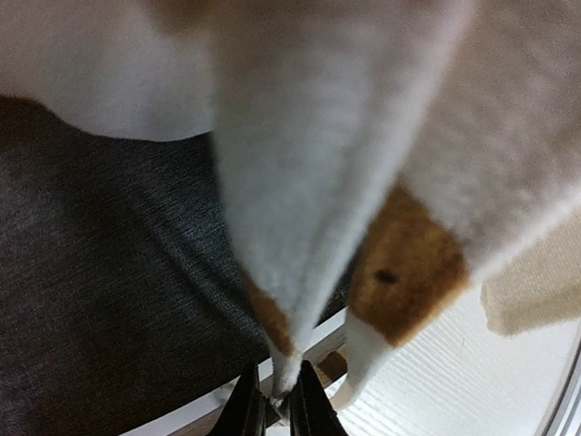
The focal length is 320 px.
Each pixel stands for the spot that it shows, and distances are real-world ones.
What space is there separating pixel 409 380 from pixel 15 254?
26.2cm

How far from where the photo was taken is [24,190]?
0.139m

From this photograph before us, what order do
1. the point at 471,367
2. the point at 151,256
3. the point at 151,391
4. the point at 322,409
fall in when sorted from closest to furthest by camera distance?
the point at 322,409 < the point at 151,391 < the point at 151,256 < the point at 471,367

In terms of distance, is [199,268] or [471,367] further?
[471,367]

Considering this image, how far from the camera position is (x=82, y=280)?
5.10 inches

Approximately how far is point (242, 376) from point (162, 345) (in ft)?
0.209

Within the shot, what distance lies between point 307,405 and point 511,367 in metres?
0.243

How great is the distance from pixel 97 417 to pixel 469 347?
0.251 metres

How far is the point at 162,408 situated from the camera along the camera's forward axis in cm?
11.4

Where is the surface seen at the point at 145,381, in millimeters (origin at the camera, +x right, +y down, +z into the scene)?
(-64, 73, 117)

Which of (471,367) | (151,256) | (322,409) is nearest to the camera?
(322,409)

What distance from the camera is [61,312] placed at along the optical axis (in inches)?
4.76

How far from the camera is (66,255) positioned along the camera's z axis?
13.2cm

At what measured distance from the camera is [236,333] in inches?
5.21

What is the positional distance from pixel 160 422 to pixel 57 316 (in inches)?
2.81

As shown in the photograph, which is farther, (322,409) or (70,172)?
(70,172)

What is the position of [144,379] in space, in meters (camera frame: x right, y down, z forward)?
(-0.065, 0.073, 0.118)

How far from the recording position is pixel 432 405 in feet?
0.612

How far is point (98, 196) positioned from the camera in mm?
147

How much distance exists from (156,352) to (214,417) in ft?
0.128

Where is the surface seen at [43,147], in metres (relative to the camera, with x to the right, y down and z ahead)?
(-0.155, -0.044, 0.152)

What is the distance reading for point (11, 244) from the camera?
125mm

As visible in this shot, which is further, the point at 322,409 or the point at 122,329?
the point at 122,329
